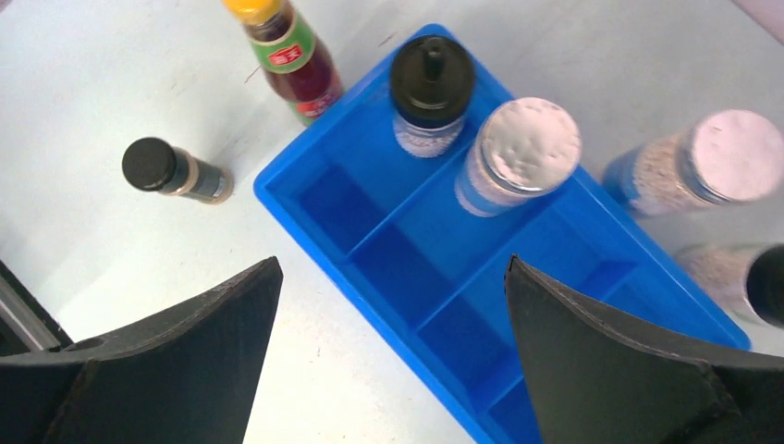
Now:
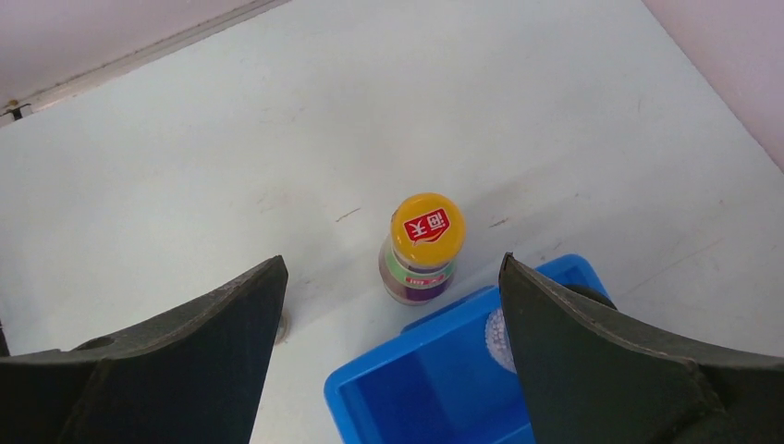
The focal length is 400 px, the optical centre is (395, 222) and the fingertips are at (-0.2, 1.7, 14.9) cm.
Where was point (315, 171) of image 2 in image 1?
[213, 45]
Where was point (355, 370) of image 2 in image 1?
[274, 171]
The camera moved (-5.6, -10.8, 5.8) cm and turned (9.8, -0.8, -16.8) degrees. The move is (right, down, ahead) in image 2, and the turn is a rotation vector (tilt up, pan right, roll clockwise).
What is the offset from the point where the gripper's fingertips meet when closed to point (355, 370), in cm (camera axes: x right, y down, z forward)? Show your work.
In image 1: (274, 171)
Lens distortion: small
Corrected for the turn = (274, 171) rotated by (-9.8, 0.8, 16.8) degrees = (291, 207)
Parallax in y = 207 - 370 = -163 px
Pixels from centre = 207 - 222 = -15 px
Depth = (focal length × move down - pixels from centre × move ahead) / parallax = (400 × (-10.8) - (-15) × 5.8) / (-163) = (-4320 - (-87)) / (-163) = -4233 / (-163) = 26.0 cm
Right of the camera = (x - centre x) × depth / focal length = (355 - 395) × 26.0 / 400 = -2.6 cm
Down from the camera = (y - centre y) × depth / focal length = (370 - 222) × 26.0 / 400 = 9.6 cm
From the fingertips = (right, down, depth) - fingertips = (-2.6, 9.6, 26.0) - (-0.2, 1.7, 14.9) = (-2.4, 7.9, 11.1) cm
If I closed now, would that point be between the fingertips? no
